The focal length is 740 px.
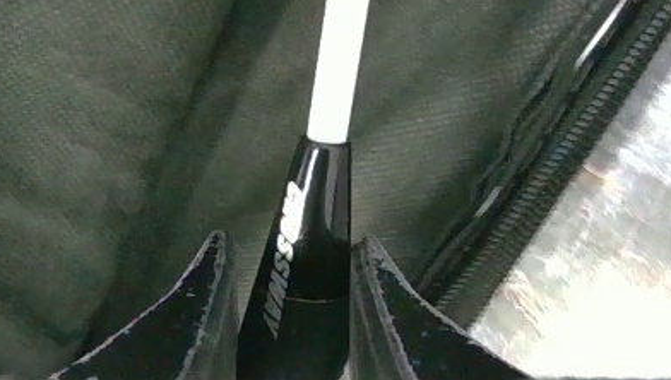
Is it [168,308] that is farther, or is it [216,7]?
[216,7]

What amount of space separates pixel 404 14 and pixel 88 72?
0.071 metres

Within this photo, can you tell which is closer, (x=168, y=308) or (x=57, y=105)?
(x=168, y=308)

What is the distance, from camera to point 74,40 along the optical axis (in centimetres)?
14.2

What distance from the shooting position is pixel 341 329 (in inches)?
5.32

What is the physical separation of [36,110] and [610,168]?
0.400 feet

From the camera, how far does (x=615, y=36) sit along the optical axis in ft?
0.504

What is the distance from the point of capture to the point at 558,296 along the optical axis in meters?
0.178

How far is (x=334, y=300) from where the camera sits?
0.134 metres

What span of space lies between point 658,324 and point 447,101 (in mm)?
68

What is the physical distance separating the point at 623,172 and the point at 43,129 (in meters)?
0.123

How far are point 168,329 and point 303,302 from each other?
0.136 ft

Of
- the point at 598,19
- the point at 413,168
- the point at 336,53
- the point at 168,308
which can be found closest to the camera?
the point at 168,308

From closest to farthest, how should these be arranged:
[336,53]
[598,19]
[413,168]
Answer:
[336,53] → [598,19] → [413,168]

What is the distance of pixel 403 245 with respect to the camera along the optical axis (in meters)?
0.184

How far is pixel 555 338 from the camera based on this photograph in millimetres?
181

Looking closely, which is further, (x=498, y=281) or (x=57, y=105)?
(x=498, y=281)

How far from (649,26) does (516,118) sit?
0.034 m

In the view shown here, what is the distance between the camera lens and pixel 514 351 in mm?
188

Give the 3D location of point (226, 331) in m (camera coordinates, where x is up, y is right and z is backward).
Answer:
(-0.020, -0.016, -0.107)

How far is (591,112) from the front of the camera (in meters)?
0.159

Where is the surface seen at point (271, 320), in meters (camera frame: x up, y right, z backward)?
(-0.024, -0.012, -0.134)

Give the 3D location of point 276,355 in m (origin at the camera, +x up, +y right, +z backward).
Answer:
(-0.030, -0.011, -0.134)
